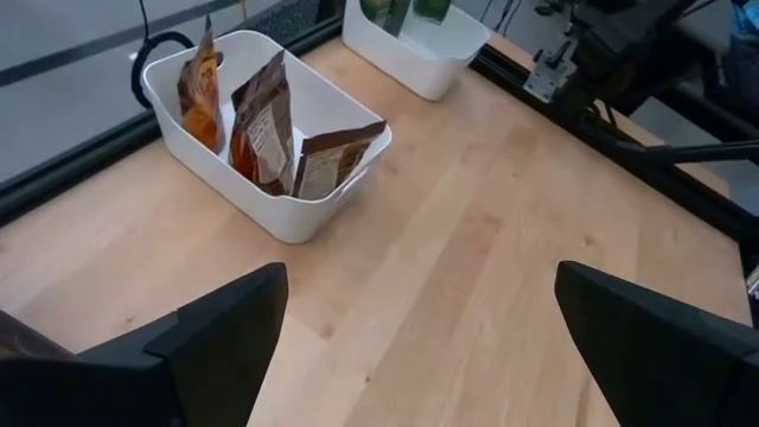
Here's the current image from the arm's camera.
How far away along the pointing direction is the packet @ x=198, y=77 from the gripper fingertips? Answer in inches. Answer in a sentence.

Moving straight along its axis, the tool tip reaches the level of the packet @ x=198, y=77 after 9.4in.

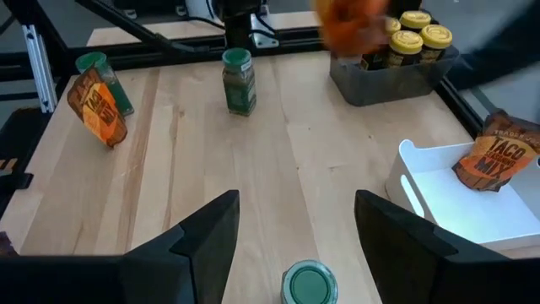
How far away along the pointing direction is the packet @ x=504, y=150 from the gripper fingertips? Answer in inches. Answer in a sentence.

Moving straight along its axis, the tool tip reaches the level of the packet @ x=504, y=150 after 8.7in.

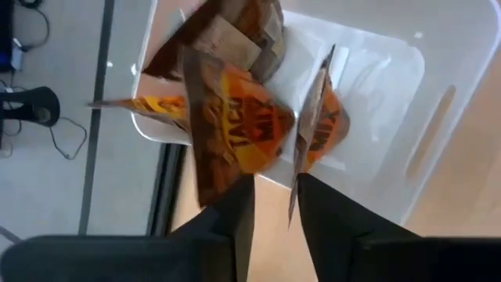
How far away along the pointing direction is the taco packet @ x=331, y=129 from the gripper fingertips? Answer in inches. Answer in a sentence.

Moving straight along its axis, the tool tip reaches the level of the taco packet @ x=331, y=129 after 3.2in.

